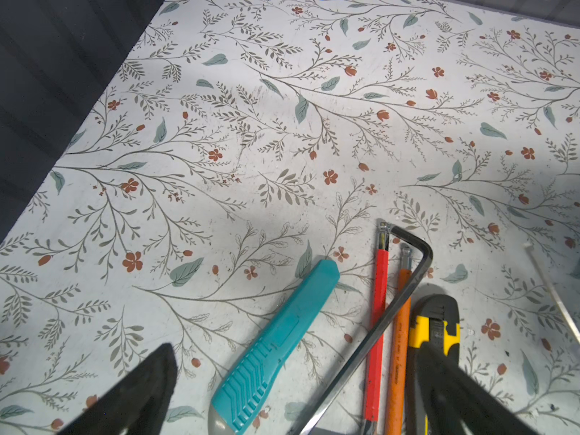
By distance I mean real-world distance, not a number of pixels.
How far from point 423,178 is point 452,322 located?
139mm

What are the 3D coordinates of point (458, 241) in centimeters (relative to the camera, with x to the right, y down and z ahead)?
(17.1, 2.3, 24.3)

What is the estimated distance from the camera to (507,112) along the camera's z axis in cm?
29.9

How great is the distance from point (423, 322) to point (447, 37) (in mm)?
369

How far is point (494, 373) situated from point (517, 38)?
1.377ft

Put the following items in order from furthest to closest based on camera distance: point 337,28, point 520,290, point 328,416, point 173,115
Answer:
point 337,28, point 173,115, point 520,290, point 328,416

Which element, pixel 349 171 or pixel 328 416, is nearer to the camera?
pixel 328 416

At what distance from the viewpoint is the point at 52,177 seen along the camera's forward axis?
260 millimetres

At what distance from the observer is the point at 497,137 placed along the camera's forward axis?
0.938 ft

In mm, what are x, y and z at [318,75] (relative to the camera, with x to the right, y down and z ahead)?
(37, -171, 314)

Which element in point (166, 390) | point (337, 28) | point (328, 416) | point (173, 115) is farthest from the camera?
point (337, 28)

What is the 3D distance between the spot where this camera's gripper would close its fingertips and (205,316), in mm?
148

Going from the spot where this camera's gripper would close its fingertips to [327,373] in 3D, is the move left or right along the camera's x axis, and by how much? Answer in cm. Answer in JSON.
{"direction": "right", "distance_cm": 3.1}

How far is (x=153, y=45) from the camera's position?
32.6cm

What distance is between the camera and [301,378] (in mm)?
204

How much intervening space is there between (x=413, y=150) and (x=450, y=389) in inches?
10.07

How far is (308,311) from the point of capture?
210 millimetres

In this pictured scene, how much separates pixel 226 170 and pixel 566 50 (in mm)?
498

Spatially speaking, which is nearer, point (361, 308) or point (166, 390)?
point (166, 390)

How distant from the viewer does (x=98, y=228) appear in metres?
0.24

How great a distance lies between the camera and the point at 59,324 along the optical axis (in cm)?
21.4

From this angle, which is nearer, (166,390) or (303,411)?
(166,390)

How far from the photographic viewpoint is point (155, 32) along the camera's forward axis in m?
0.33

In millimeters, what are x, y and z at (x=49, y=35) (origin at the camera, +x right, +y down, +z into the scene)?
(-264, -188, 276)

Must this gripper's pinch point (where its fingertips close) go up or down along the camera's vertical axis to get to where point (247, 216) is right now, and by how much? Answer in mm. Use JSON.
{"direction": "up", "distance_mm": 51}

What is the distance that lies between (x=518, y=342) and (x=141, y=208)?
0.37m

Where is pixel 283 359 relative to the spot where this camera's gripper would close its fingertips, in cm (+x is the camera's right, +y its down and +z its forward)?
(-0.6, 5.6, 10.4)
